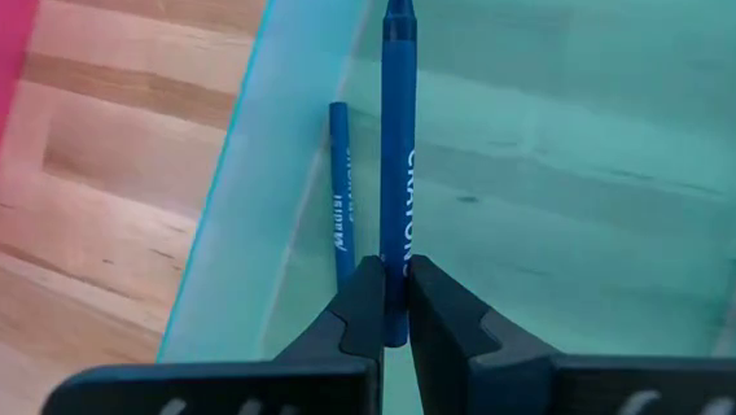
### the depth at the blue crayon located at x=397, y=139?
0.093 metres.

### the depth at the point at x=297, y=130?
0.187 metres.

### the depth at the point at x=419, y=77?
0.178 metres.

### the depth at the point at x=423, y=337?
0.082 metres.

